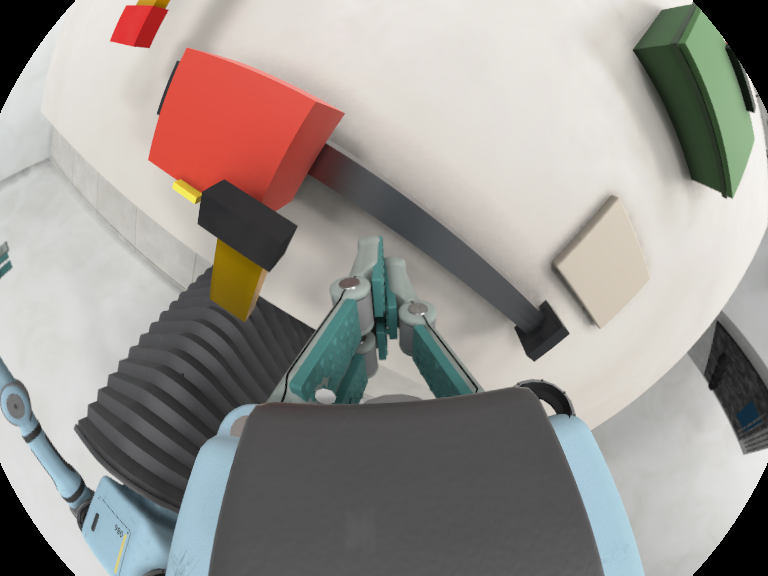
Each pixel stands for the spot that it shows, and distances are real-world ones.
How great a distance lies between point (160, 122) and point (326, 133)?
0.102 m

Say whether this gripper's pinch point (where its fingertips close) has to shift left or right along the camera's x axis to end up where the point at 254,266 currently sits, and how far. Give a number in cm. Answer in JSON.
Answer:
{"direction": "left", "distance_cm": 6.1}

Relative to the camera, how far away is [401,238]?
214 millimetres

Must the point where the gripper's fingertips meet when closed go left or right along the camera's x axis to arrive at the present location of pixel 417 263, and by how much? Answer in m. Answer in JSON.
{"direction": "right", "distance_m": 0.030}

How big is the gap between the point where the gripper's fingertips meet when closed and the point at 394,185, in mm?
75

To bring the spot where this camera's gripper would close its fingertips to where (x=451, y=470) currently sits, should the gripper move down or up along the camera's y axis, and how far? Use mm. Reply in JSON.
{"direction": "down", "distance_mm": 16}

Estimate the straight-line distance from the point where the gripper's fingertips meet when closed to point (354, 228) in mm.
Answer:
96

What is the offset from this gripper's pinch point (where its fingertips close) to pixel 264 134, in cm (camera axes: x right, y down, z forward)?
(-5.3, -6.6, -4.3)

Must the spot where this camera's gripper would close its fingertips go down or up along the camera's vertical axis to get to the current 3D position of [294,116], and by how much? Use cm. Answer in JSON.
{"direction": "up", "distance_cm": 7.1}

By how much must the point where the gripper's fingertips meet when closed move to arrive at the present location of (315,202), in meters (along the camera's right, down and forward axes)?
(-0.058, -0.071, 0.068)

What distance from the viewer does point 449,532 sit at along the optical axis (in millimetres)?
11

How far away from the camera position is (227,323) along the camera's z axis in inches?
17.52

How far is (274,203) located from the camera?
12.9 centimetres

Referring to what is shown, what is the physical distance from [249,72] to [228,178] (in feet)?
0.174

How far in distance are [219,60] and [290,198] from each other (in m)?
0.101

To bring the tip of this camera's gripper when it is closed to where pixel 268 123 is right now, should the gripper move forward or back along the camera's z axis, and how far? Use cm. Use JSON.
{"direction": "back", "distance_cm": 4.6}

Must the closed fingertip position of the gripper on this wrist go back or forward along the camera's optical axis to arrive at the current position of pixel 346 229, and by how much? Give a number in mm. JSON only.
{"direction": "forward", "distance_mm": 80}

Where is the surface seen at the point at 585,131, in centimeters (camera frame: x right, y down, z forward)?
(17.4, -13.5, 14.0)

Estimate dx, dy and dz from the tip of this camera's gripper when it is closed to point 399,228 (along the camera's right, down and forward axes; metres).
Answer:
(0.011, -0.039, 0.037)

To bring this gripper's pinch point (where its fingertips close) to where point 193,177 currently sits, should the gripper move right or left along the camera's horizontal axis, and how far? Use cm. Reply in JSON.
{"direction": "left", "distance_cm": 10.1}
